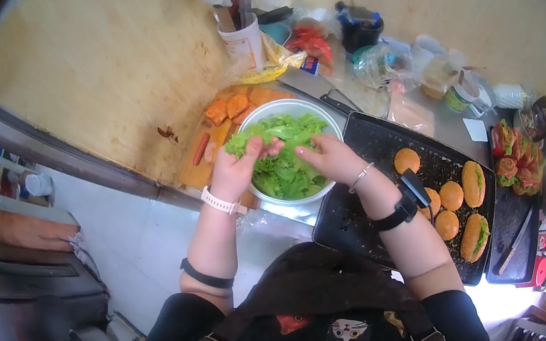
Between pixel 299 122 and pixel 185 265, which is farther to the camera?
pixel 299 122

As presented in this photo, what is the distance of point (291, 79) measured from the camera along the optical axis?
88.8 centimetres

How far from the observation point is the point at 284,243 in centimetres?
129.4

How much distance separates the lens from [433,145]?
544 mm

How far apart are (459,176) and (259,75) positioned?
750 millimetres

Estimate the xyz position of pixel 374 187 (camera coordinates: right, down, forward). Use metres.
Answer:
(0.147, 0.023, 0.286)

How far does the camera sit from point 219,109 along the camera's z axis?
0.670 m

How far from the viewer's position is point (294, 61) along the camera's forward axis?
680mm

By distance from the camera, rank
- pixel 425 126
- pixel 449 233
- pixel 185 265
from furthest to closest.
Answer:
pixel 425 126 > pixel 449 233 > pixel 185 265

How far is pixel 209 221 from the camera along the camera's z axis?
1.036 ft

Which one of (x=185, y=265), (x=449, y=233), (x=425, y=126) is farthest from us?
(x=425, y=126)

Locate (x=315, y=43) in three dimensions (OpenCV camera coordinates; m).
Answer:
(0.133, -0.419, 0.612)

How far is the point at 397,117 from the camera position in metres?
0.570

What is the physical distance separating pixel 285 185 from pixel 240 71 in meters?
0.391

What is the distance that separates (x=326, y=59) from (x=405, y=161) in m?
0.411

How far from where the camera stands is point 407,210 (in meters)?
0.268

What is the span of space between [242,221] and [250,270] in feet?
1.052

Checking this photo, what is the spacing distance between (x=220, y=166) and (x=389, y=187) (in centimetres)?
25.0

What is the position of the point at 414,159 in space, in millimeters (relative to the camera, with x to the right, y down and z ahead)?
(392, -35, 506)

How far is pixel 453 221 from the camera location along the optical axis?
42.5 centimetres

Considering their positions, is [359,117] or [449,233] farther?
[359,117]

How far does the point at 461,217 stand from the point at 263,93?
2.499ft
